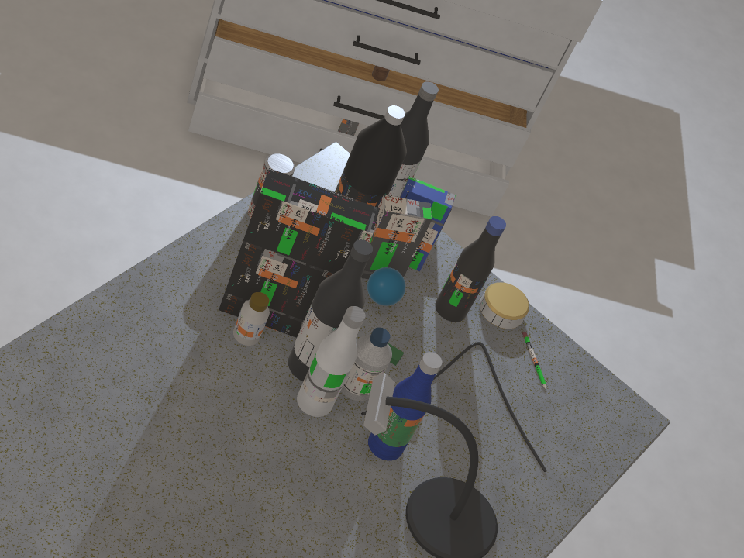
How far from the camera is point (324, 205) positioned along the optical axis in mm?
2168

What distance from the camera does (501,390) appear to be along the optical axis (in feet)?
7.932

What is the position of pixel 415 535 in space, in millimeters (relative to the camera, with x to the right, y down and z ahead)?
(67, 392, 2167)

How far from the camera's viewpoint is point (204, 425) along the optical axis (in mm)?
2196

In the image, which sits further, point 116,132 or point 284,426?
point 116,132

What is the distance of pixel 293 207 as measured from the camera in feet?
7.061

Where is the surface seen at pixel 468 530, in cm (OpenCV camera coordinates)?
(15.0, 39.0, 219.6)

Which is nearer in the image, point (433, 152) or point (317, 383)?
point (317, 383)

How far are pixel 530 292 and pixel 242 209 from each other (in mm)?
1189

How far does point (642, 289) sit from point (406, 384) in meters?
1.633

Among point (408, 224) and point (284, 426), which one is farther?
point (408, 224)

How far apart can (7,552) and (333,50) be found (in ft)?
5.799

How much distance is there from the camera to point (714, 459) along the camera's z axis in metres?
3.341

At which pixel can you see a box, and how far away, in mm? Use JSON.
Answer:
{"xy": [397, 234], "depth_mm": 2412}

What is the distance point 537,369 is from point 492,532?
0.372 meters

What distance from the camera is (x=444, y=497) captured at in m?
2.223

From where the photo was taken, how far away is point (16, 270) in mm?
3082

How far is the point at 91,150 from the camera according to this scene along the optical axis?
337.7cm
